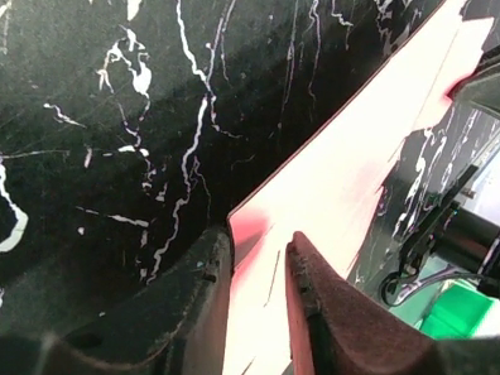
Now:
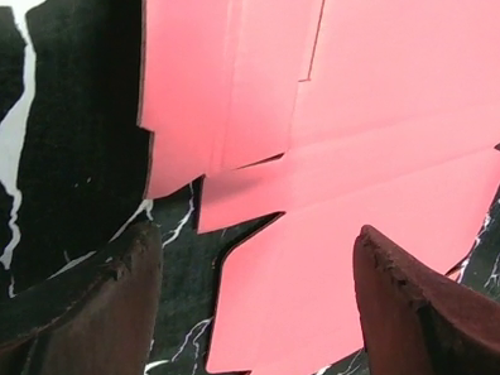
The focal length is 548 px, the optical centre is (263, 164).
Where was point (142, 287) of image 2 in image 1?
on the gripper
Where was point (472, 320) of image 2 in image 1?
on the gripper
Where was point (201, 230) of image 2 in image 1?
moved
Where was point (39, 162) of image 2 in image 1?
moved
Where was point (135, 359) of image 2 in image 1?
on the gripper
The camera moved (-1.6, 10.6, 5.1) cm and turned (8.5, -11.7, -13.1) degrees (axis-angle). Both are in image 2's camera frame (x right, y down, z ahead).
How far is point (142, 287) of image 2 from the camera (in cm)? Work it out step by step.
Same point in image 1: it moves with the camera, so can't triangulate
Estimated depth ≈ 12.2 cm
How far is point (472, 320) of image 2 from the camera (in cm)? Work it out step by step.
Same point in image 1: it moves with the camera, so can't triangulate
Estimated depth ≈ 7.8 cm
